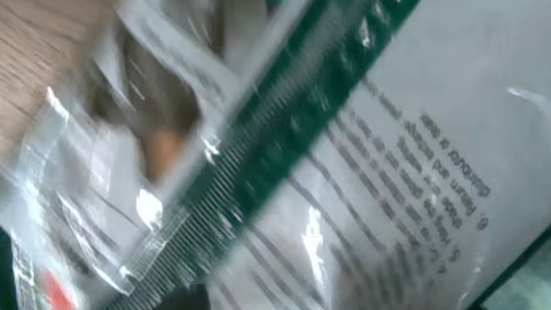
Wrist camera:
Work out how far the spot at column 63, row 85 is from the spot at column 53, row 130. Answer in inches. 0.6 in.
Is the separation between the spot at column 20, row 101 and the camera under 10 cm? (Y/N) N.
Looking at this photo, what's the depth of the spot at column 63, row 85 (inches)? 6.7 in.
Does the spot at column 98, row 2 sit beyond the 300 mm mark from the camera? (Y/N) N.
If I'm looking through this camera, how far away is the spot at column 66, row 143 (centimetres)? 17.4 cm.
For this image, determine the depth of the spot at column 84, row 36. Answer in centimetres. 16.4 cm.
